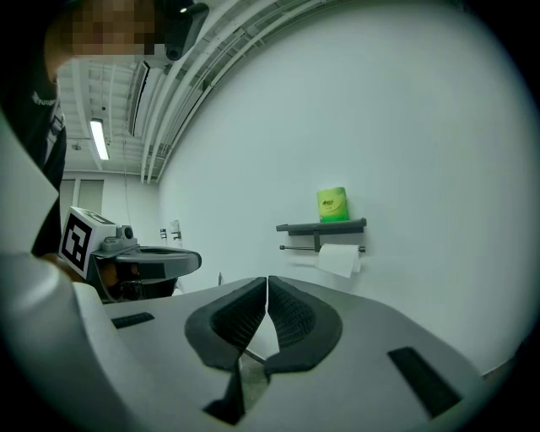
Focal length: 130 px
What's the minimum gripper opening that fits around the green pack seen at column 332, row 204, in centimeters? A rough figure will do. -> 9 cm
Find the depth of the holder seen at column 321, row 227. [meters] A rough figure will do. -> Maybe 0.36 m.
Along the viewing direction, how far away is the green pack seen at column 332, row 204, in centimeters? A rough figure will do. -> Its depth is about 35 cm.
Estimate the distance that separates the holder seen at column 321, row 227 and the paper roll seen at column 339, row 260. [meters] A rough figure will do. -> I'd say 0.11 m.
